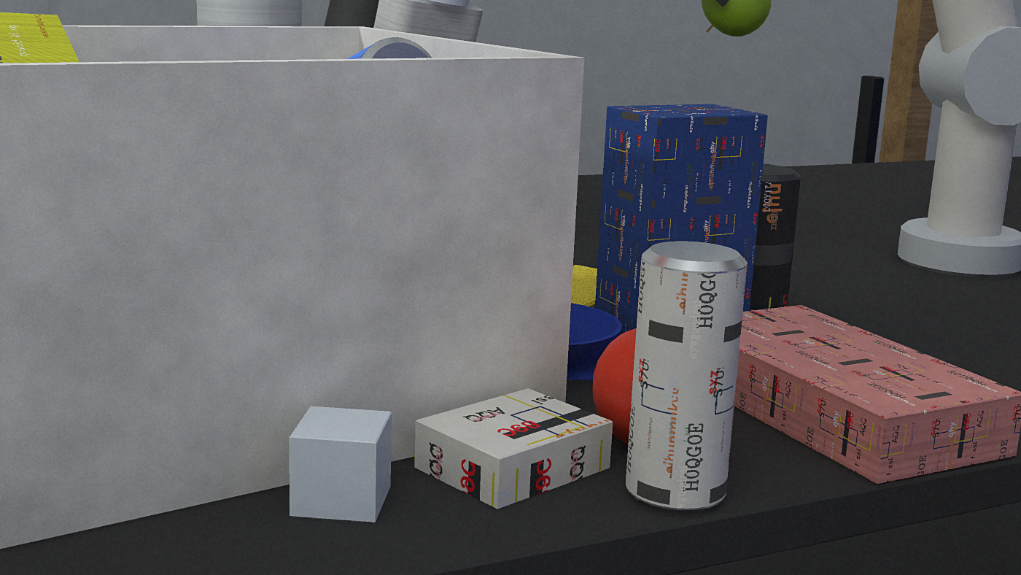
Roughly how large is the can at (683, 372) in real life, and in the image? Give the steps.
True span ≈ 13.9 cm
Edges: (671, 512), (696, 242)
Span in the image = √((696 - 671)² + (512 - 242)²) = 271 px
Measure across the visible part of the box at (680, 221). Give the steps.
True span ≈ 11.3 cm
Edges: (600, 216), (757, 226)
Span in the image = √((757 - 600)² + (226 - 216)²) = 157 px
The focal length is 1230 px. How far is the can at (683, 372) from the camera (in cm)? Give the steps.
Distance = focal length · true span / span in the image = 1230 · 13.9 / 271 = 63.1 cm
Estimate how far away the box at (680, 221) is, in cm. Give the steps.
Distance = focal length · true span / span in the image = 1230 · 11.3 / 157 = 88.5 cm
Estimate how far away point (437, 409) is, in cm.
69.2
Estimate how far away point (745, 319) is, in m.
0.84
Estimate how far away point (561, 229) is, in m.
0.71
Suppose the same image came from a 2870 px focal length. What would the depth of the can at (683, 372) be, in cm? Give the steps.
Distance = focal length · true span / span in the image = 2870 · 13.9 / 271 = 147.2 cm
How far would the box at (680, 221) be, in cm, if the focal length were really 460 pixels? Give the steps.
Distance = focal length · true span / span in the image = 460 · 11.3 / 157 = 33.1 cm
